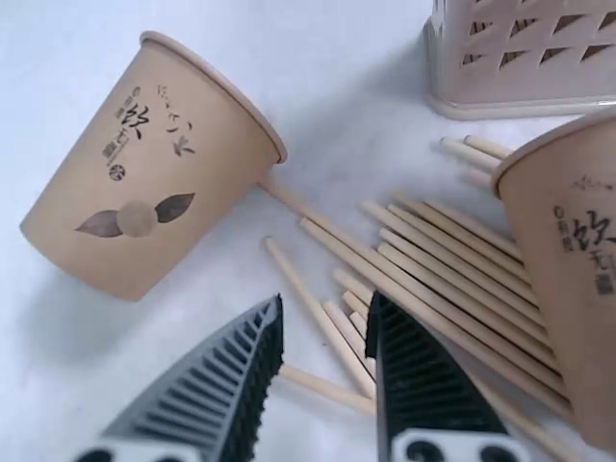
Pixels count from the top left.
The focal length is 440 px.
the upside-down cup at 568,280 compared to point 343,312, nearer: The upside-down cup at 568,280.
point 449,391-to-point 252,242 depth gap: 0.084 meters.
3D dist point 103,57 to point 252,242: 0.132 meters.
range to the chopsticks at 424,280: 0.159 meters.
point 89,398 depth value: 0.161 meters.
